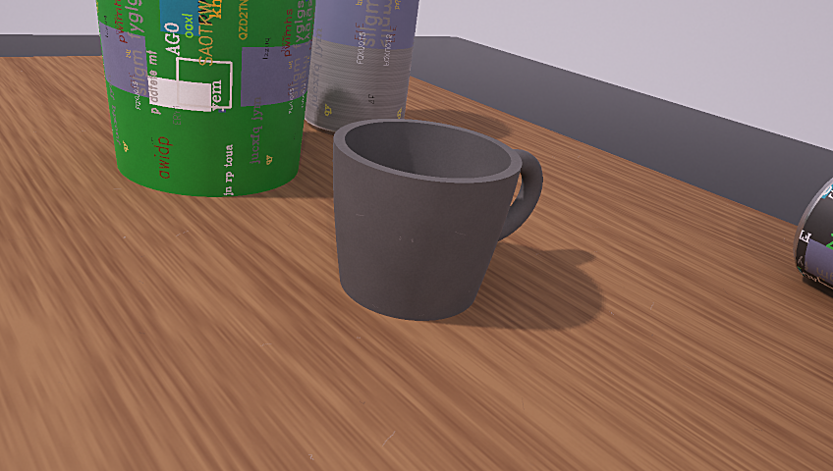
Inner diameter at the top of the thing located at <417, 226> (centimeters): 6.6
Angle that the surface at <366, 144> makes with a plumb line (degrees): 4
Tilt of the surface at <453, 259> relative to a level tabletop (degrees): 83
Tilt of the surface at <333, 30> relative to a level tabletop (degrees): 90
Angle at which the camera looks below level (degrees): 26
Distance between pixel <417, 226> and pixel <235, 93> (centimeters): 13.6
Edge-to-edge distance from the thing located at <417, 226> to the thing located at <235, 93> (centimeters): 7.1
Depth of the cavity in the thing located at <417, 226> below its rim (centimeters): 5.7
